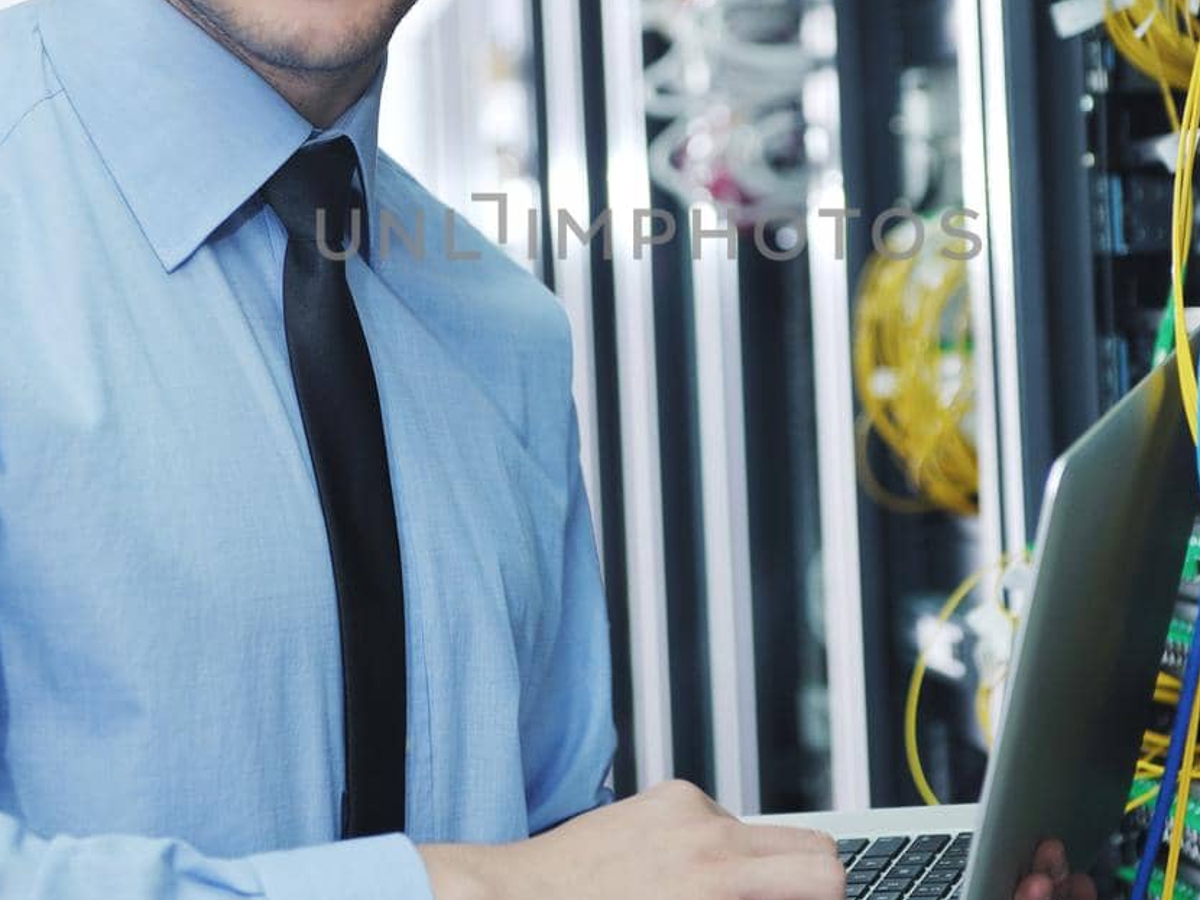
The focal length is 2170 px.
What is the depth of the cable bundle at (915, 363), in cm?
217.6
